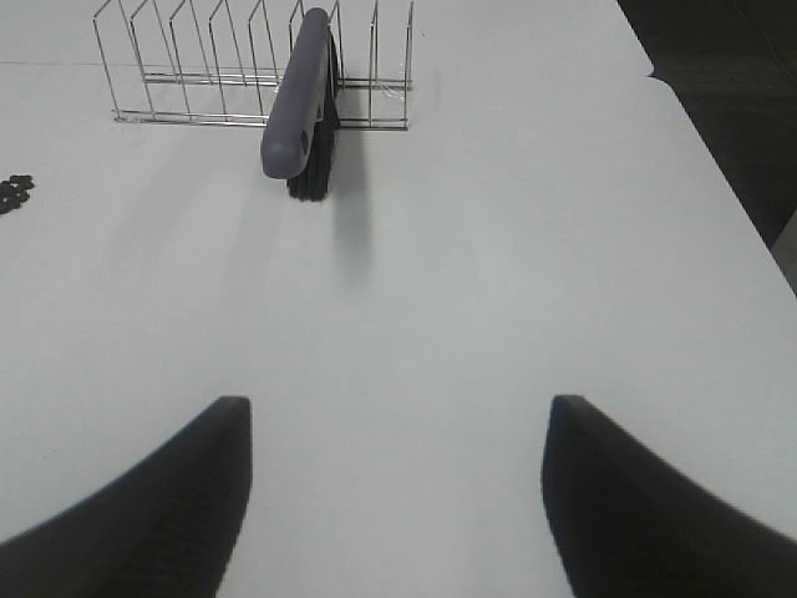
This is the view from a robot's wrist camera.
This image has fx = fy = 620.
> Do I correct left or right to get aligned with the brush seen at <301, 101>?
left
> Teleop check — nudging the hand 0.8 metres forward, would it still be short of the brush seen at <301, 101>? Yes or no?
no
> What's the tool-frame vertical offset between the gripper's line and the brush seen at <301, 101>? Report lengths in m. Roughly is fine.
up by 0.03 metres
